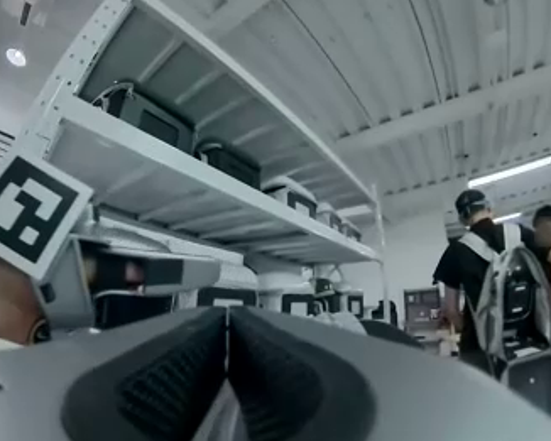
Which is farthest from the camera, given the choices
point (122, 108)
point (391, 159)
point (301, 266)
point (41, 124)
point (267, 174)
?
point (391, 159)

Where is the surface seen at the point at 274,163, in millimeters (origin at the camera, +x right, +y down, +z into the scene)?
(0, -310, 1368)

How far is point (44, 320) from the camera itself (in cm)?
12.7

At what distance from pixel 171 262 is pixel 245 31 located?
2.00 meters

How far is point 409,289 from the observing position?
4.68m

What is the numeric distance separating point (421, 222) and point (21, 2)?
8.33m

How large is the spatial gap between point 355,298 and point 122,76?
1.78 meters

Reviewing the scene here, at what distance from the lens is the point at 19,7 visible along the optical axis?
2.01 metres

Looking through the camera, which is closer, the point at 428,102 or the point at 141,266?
the point at 141,266

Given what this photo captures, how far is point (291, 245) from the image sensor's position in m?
1.28

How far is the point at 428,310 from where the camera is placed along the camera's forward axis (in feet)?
14.58

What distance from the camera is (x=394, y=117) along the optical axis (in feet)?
8.38

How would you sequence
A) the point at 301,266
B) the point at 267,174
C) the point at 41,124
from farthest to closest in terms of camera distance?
the point at 301,266
the point at 267,174
the point at 41,124

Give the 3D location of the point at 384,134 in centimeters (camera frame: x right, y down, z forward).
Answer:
(121.0, -89.5, 262.6)

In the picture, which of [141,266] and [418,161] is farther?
[418,161]

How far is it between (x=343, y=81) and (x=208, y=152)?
6.179 feet

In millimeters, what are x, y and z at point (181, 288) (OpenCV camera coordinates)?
(-69, 53, 185)

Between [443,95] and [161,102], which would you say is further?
[443,95]

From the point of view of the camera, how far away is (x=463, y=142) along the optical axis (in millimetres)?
2916

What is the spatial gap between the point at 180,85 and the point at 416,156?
338.1 centimetres

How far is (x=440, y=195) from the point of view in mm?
4258

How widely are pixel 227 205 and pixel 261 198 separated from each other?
0.339 ft

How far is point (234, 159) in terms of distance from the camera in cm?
84.9
